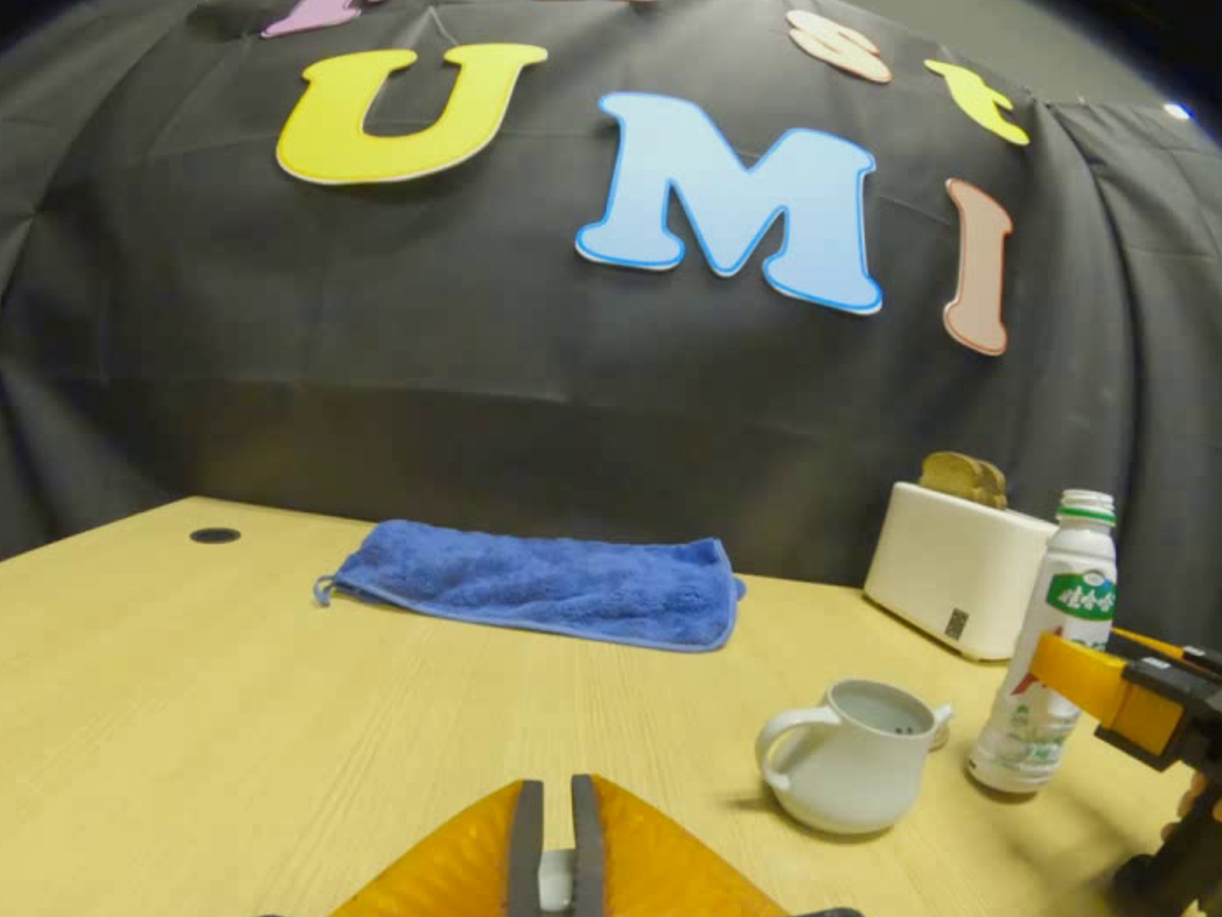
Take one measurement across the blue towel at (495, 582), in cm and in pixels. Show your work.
Actual size ≈ 37.4 cm
Endpoints: (334, 573), (738, 596)
Size in pixels = √((738 - 334)² + (596 - 573)²) = 405 px
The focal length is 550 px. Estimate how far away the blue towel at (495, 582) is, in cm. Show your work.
Depth = focal length · actual size / size in pixels = 550 · 37.4 / 405 = 50.8 cm
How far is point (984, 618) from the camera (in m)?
0.445
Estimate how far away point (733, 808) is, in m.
0.248
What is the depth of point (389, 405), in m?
0.640
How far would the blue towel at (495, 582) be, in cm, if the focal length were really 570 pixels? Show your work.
Depth = focal length · actual size / size in pixels = 570 · 37.4 / 405 = 52.6 cm
